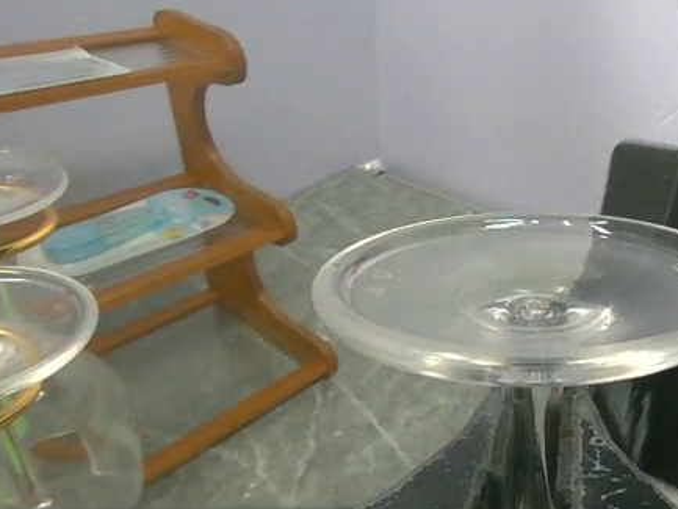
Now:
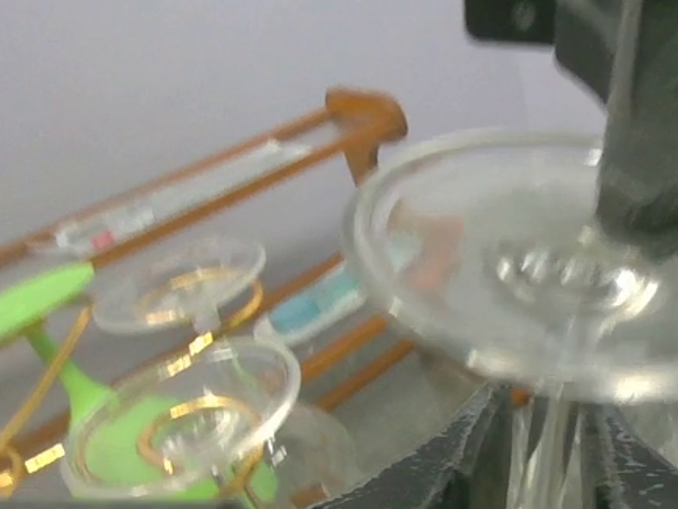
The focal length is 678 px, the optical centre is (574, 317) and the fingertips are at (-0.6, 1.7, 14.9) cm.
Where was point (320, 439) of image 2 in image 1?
[87, 386]
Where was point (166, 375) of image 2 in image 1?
out of view
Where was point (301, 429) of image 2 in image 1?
[71, 372]
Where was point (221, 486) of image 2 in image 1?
out of view
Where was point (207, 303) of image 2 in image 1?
out of view
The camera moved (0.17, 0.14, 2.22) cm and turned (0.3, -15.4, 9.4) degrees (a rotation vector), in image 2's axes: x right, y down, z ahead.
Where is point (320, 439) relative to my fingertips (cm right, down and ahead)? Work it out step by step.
Match in image 1: (87, 386)
Lens distortion: small, but the shift is too small to rely on once the turn is undone
Depth ≈ 34.1 cm
Right of the camera = (x - centre x) * depth / focal length = (320 - 574) * 34.1 / 678 = -12.8 cm
Down from the camera = (y - centre y) * depth / focal length = (439 - 317) * 34.1 / 678 = 6.1 cm
From the fingertips = (right, down, depth) - fingertips = (-12.8, 6.1, 34.1) - (-0.6, 1.7, 14.9) = (-12.2, 4.4, 19.2) cm
Between the fingers? no
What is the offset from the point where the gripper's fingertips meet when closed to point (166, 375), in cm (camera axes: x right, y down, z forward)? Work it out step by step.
Match in image 1: out of view, so can't triangulate
Depth ≈ 22.6 cm
Right of the camera = (x - centre x) * depth / focal length = (166 - 574) * 22.6 / 678 = -13.6 cm
Down from the camera = (y - centre y) * depth / focal length = (375 - 317) * 22.6 / 678 = 1.9 cm
From the fingertips = (right, down, depth) - fingertips = (-13.6, 1.9, 22.6) - (-0.6, 1.7, 14.9) = (-13.0, 0.2, 7.7) cm
Between the fingers? no
